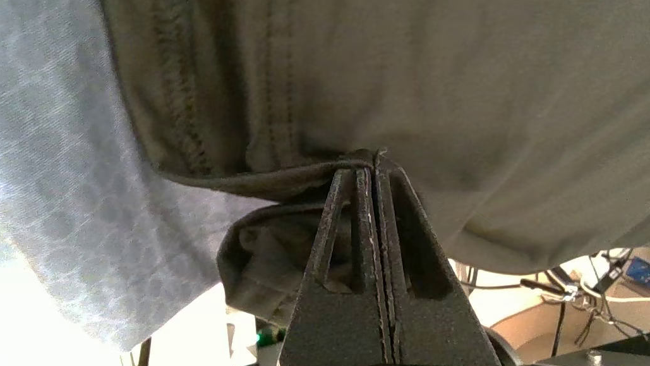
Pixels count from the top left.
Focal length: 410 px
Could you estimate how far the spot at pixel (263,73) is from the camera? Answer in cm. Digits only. 11.2
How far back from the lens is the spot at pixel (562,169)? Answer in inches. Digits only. 7.5
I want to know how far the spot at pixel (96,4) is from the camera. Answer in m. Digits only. 0.086
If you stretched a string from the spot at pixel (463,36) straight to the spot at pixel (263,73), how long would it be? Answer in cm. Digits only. 6.5
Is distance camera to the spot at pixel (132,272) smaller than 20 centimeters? Yes.
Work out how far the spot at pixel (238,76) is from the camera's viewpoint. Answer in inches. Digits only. 4.4
